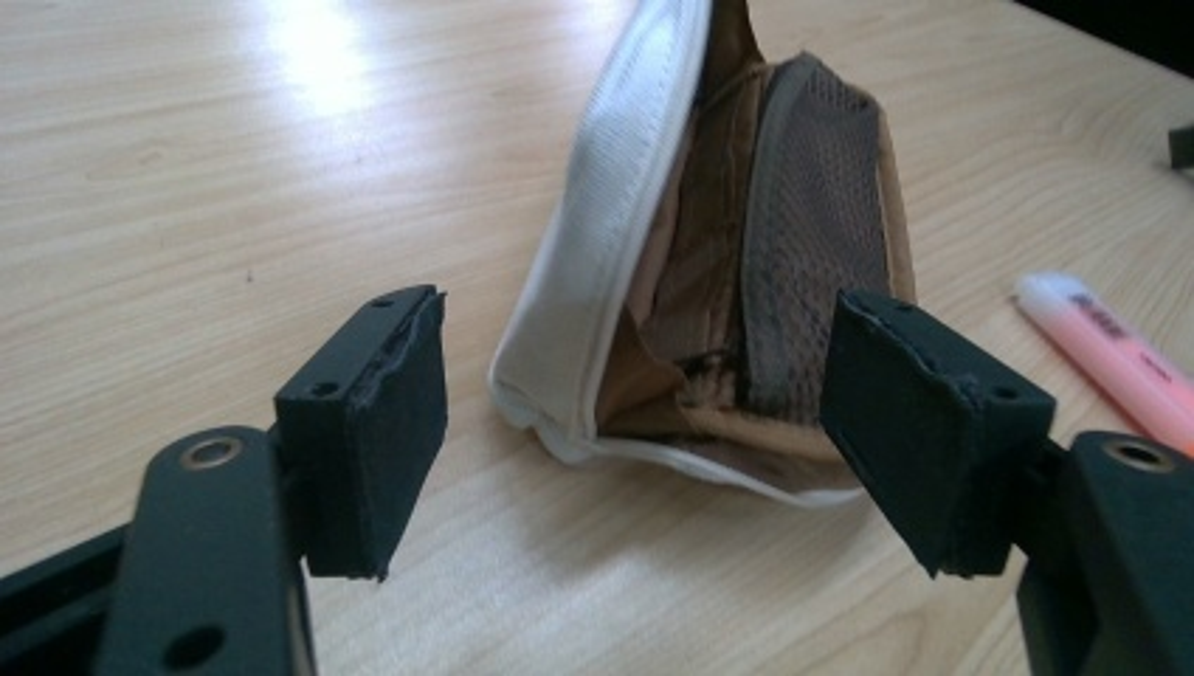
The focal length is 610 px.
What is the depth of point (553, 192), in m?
0.27
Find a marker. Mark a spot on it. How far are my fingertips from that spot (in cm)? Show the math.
Where the fingertips would meet: at (651, 349), depth ≈ 11.2 cm
Marker: at (1147, 384), depth ≈ 21.8 cm
Forward = object depth - fingertip depth = 21.8 - 11.2 = 10.6 cm
Right of the fingertips ≈ 18.8 cm
Down from the fingertips ≈ 1.5 cm
Distance = √(forward² + right² + down²) = √(10.6² + 18.8² + 1.5²) = 21.6 cm
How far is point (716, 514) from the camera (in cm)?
18.3
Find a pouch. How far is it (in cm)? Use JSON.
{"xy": [727, 218], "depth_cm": 21.5}
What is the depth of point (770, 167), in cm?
20.2
